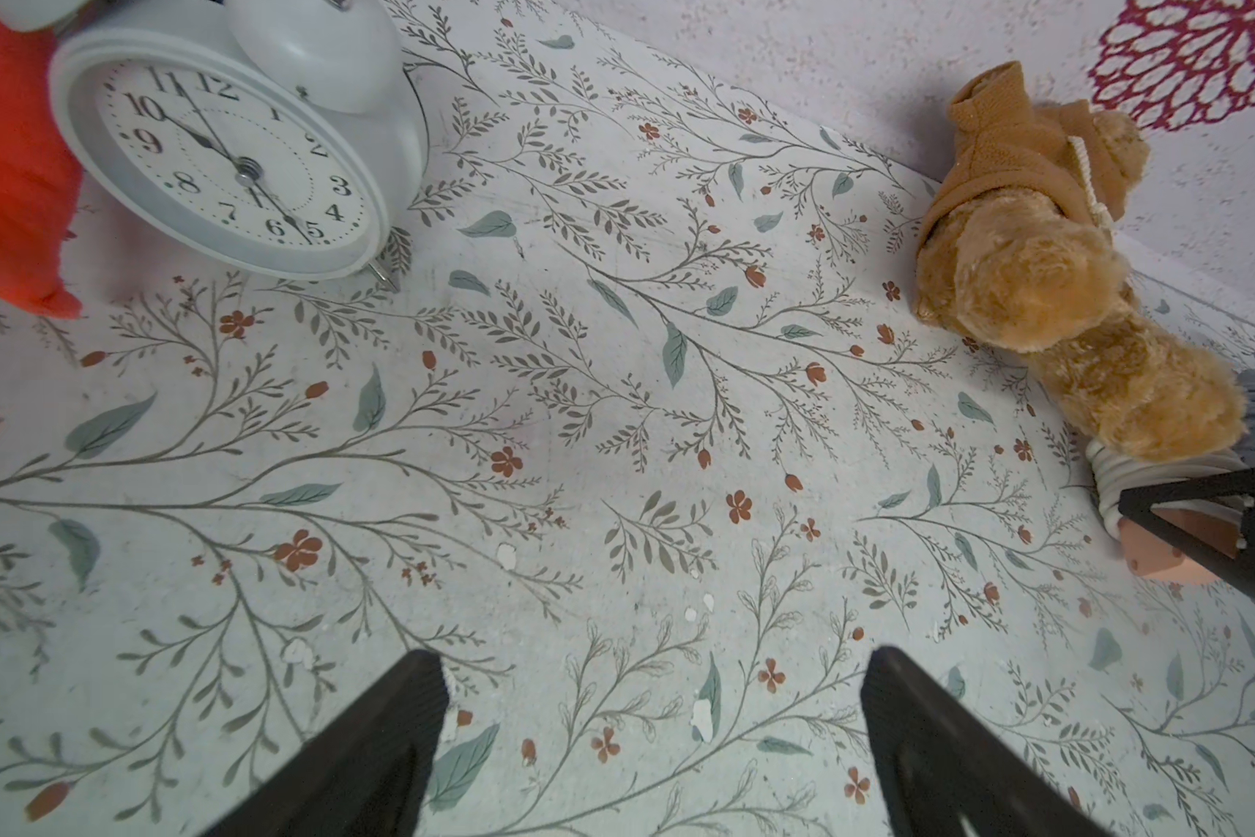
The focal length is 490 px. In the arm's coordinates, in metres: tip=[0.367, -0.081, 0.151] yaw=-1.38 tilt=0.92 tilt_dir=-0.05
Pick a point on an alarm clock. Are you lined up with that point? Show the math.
Alarm clock: pixel (225, 163)
Going straight down, the gripper lands at: (571, 644)
Offset right in the picture ≈ -0.154 m
Offset up in the picture ≈ 0.166 m
Picture right, in the arm's axes = (cos(yaw), sin(yaw)) = (cos(-1.38), sin(-1.38)) = (0.190, -0.982)
Picture up, in the arm's axes = (-sin(yaw), cos(yaw)) = (0.982, 0.190)
Move = offset right · picture right + offset up · picture up = -0.154 · (0.190, -0.982) + 0.166 · (0.982, 0.190) = (0.134, 0.183) m
New position = tip + move = (0.367, -0.081) + (0.134, 0.183) = (0.501, 0.102) m
Length of the move = √(0.134² + 0.183²) = 0.227 m
Lined up (within 0.02 m)? 0.227 ≥ 0.02, so no
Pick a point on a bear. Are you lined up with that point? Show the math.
Bear: pixel (1061, 284)
Going straight down, the gripper lands at: (571, 644)
Offset right in the picture ≈ 0.224 m
Offset up in the picture ≈ 0.154 m
Picture right, in the arm's axes = (cos(yaw), sin(yaw)) = (cos(-1.38), sin(-1.38)) = (0.190, -0.982)
Picture up, in the arm's axes = (-sin(yaw), cos(yaw)) = (0.982, 0.190)
Move = offset right · picture right + offset up · picture up = 0.224 · (0.190, -0.982) + 0.154 · (0.982, 0.190) = (0.194, -0.191) m
New position = tip + move = (0.367, -0.081) + (0.194, -0.191) = (0.561, -0.272) m
Length of the move = √(0.194² + (-0.191)²) = 0.272 m
Lined up (within 0.02 m)? 0.272 ≥ 0.02, so no
